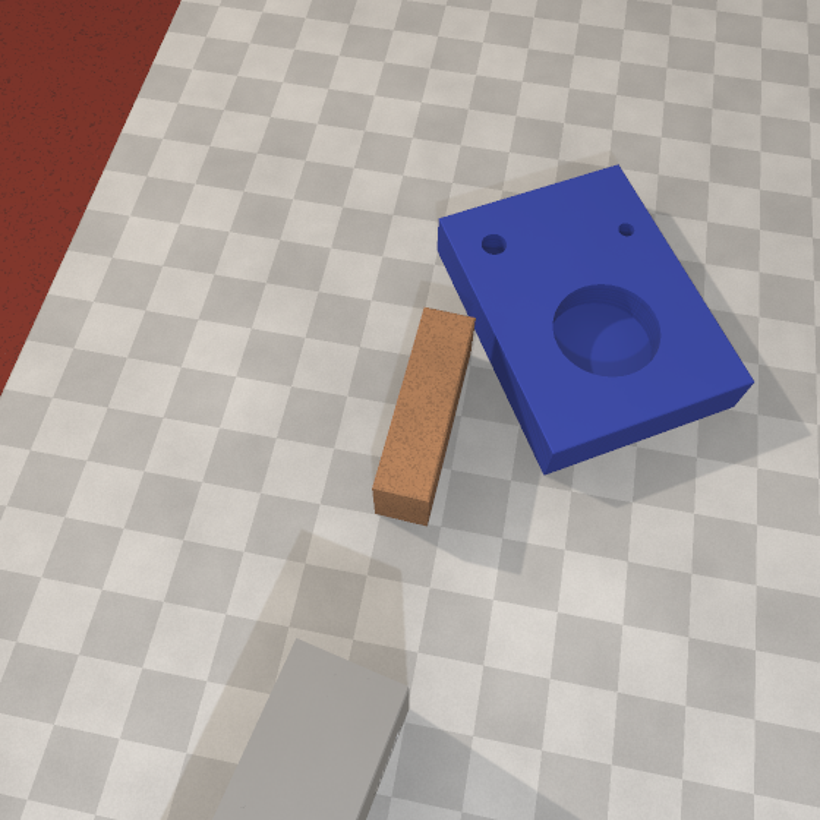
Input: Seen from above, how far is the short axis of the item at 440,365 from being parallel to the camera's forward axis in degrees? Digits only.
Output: 76
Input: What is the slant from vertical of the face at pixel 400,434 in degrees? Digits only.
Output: 90
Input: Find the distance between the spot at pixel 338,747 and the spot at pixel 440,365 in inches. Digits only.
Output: 5.9
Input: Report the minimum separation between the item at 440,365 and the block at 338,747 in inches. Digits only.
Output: 2.5
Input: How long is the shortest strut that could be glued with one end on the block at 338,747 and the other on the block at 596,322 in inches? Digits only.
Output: 4.2
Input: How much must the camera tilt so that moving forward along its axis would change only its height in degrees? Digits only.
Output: 25
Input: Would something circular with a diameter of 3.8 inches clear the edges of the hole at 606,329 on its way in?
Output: nope
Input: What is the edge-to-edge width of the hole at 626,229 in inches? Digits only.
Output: 0.3
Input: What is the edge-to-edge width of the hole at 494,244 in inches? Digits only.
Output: 0.4
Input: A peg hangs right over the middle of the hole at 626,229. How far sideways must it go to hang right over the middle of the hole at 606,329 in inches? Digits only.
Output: 2.1
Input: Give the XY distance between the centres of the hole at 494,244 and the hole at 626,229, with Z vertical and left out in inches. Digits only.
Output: 2.4
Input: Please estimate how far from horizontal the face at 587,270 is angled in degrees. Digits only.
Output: 0
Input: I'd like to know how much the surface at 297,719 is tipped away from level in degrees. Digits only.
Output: 0
